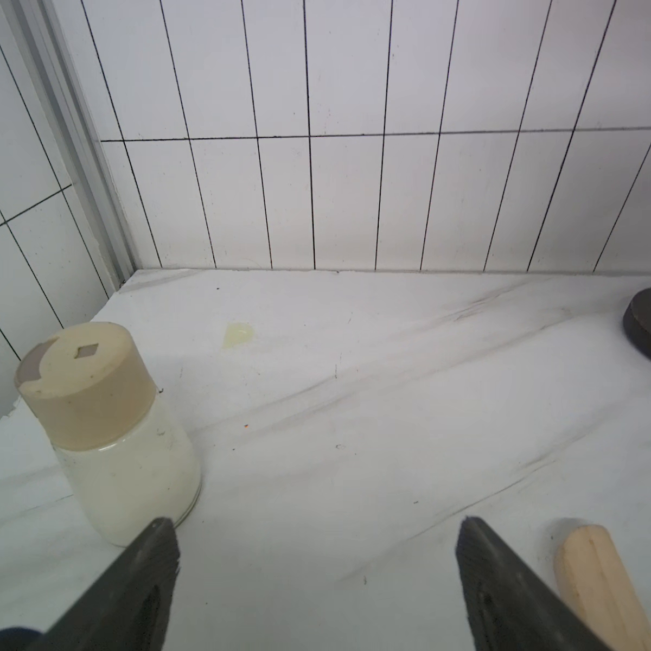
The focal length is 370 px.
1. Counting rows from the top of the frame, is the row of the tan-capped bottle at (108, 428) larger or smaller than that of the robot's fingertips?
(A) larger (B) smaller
B
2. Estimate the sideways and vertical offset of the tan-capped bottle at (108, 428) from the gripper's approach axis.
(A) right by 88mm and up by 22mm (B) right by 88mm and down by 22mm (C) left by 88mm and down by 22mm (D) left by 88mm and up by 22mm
C
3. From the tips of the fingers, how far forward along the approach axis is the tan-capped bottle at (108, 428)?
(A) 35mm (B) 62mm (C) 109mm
B
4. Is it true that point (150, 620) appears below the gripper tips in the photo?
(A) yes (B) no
A
